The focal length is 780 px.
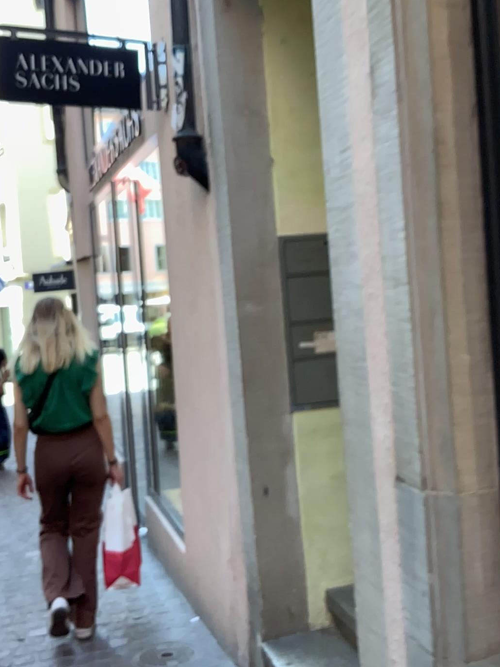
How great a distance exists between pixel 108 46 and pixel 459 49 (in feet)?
8.03

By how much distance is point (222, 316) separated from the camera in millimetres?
2955

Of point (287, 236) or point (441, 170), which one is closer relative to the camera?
point (441, 170)

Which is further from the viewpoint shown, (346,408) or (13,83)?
(13,83)

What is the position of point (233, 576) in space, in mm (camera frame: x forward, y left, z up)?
(3165, 68, -974)

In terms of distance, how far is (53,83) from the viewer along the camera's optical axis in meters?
3.49

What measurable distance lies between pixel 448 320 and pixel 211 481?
2.07 m

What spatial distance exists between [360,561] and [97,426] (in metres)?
2.05

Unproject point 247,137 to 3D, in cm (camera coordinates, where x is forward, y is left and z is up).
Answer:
(291, 1, 73)

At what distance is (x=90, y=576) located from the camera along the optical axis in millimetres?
3789

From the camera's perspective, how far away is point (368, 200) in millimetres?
1765

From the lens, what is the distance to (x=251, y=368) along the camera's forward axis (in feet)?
9.71

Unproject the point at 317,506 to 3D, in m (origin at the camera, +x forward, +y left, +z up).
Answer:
(3.04, -0.26, -0.67)

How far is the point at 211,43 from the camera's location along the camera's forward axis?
3.01m

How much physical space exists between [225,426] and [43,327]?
3.79 feet

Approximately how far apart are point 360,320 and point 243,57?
1459 mm

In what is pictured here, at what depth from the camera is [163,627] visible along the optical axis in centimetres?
376

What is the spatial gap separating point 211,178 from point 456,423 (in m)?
1.76

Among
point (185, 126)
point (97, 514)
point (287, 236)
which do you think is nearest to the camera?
point (287, 236)

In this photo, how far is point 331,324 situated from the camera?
2.85 m

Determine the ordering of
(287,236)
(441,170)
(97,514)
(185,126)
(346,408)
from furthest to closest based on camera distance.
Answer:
(97,514) > (185,126) > (287,236) > (346,408) > (441,170)

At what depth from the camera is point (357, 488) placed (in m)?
2.00

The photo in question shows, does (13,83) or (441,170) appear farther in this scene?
(13,83)
